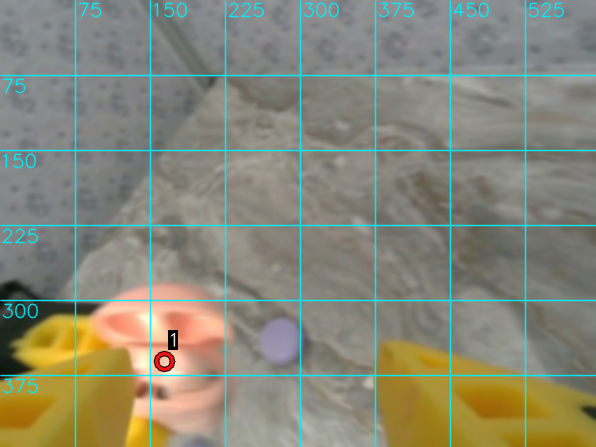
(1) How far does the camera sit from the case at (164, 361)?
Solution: 0.138 m.
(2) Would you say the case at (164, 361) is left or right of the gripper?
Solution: Left.
